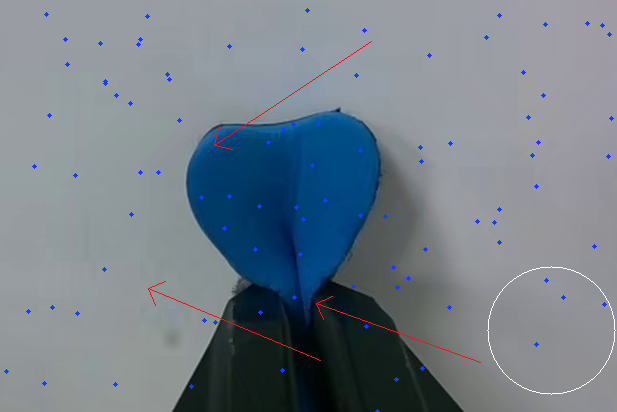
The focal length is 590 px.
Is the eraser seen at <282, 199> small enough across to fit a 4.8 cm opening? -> yes
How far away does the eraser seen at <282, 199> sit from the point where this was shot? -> roughly 9.2 cm
